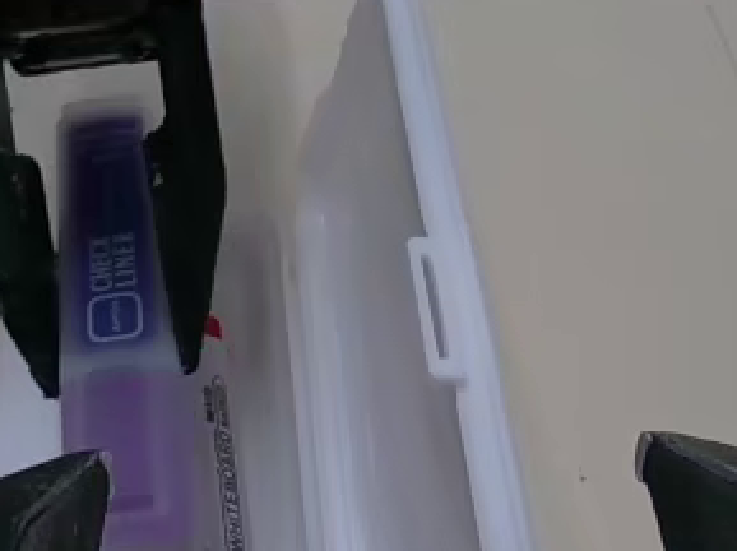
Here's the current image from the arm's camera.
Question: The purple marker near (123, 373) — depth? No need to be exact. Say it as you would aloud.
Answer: twenty-one centimetres

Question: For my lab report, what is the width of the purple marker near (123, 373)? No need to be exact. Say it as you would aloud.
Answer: two centimetres

